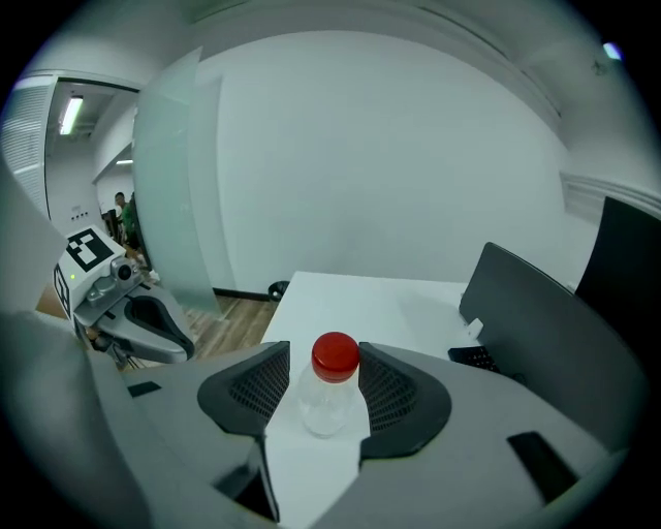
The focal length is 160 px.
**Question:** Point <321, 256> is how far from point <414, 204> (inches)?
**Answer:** About 33.4 in, straight-line.

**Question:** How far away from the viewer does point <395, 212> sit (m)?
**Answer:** Close to 1.098 m.

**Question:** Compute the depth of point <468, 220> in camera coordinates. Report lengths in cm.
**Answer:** Maybe 104.9 cm.

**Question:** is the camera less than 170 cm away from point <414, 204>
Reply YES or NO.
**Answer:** YES.

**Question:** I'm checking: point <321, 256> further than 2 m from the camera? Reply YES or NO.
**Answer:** NO.

